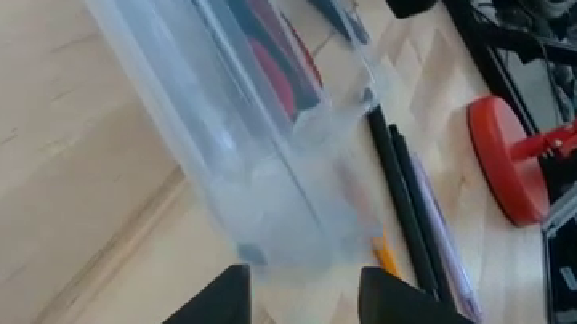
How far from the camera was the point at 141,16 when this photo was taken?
8.45 inches

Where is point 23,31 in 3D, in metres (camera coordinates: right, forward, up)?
(-0.088, 0.170, 0.043)

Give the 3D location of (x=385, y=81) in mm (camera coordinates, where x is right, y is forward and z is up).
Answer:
(75, 416, 62)

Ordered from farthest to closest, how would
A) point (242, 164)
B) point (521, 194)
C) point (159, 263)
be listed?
point (521, 194) → point (242, 164) → point (159, 263)

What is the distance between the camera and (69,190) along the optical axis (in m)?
0.162

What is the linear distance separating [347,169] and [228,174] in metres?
0.107

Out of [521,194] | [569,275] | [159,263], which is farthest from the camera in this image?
[569,275]

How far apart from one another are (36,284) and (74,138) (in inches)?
2.02

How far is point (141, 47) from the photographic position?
0.687 ft

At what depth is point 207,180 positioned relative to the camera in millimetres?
214

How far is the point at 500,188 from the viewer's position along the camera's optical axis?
0.550 m

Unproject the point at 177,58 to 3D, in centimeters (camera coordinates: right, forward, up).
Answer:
(-4.8, 22.4, 4.4)

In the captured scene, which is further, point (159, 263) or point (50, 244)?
point (159, 263)

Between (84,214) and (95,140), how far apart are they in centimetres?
2.8

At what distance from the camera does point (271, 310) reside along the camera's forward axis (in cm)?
21.6

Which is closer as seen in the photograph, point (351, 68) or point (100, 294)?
point (100, 294)

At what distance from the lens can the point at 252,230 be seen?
0.738ft

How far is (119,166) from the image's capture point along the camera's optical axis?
18.0cm

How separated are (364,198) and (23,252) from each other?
8.42 inches

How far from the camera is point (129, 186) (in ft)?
0.593

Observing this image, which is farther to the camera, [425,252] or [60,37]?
[425,252]

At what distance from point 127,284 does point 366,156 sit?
0.685 ft

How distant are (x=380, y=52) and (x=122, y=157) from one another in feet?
0.970
